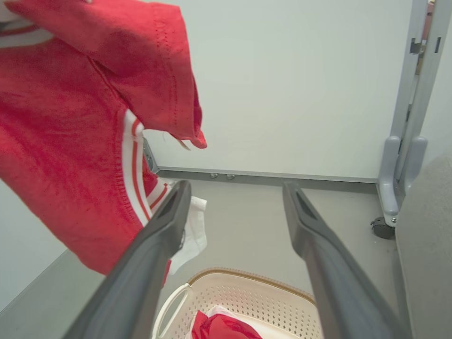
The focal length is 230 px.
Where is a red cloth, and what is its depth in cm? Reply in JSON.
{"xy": [219, 326], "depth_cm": 46.5}
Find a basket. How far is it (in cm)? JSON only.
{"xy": [269, 304], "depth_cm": 48.5}
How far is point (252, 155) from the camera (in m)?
0.89
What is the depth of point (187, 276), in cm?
67.1
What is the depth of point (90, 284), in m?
0.71
